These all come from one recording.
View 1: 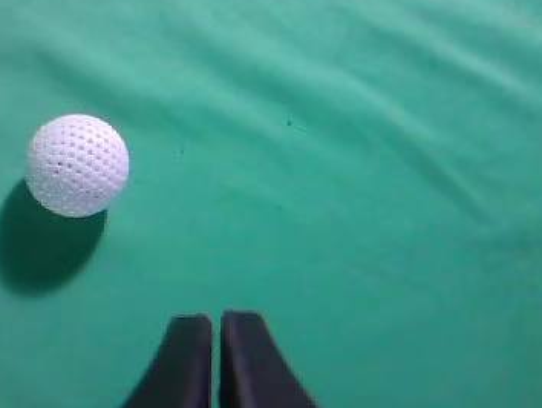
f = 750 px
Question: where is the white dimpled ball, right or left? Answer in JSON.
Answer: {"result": "left"}

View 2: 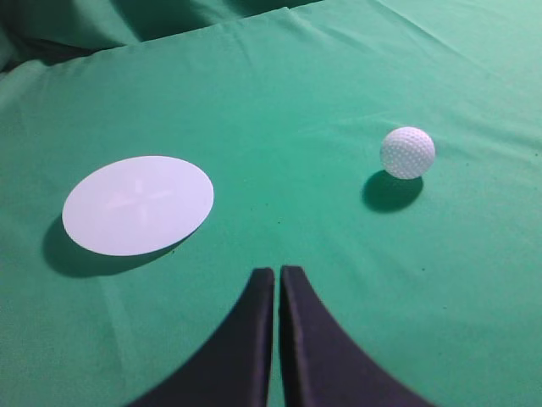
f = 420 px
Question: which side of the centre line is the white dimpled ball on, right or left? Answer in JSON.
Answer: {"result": "right"}

